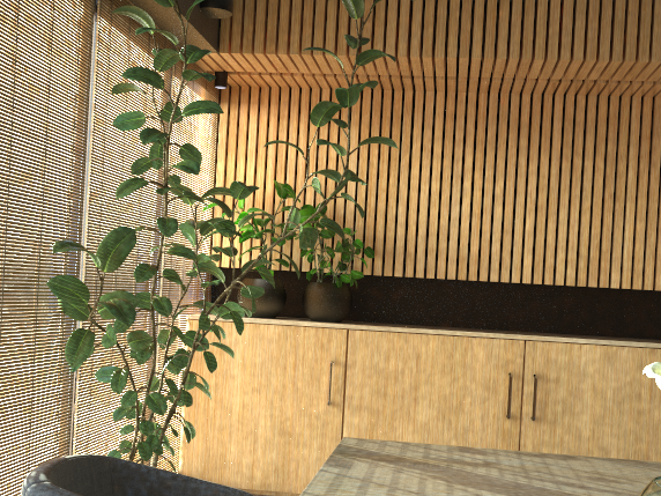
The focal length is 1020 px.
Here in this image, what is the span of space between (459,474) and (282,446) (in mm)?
4096

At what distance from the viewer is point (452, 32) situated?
677 cm

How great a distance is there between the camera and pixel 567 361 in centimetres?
711

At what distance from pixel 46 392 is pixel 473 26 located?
3.83m

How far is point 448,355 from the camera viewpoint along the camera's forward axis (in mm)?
7202

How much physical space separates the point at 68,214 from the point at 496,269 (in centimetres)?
365

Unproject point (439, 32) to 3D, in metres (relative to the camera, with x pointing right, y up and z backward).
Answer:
(0.71, 1.40, -6.79)

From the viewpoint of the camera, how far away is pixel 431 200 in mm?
7873

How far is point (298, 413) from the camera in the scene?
730cm

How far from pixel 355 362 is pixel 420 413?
0.58m

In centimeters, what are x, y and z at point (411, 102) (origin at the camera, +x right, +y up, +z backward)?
(62, 111, -793)

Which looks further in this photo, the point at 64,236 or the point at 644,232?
the point at 644,232

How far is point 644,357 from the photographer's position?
7052 mm

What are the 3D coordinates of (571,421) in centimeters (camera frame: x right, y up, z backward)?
(166, -120, -709)

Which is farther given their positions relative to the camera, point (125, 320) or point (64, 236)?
point (64, 236)

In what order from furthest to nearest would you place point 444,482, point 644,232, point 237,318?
point 644,232, point 237,318, point 444,482

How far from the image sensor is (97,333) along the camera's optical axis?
5.53 meters

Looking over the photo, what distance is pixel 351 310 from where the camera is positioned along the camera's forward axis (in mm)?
8108

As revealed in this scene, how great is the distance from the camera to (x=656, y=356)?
7044 millimetres

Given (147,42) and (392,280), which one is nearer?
(147,42)

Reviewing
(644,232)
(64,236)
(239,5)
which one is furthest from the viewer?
(644,232)

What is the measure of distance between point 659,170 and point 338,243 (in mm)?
2435

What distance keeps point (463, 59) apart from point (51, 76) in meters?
3.02
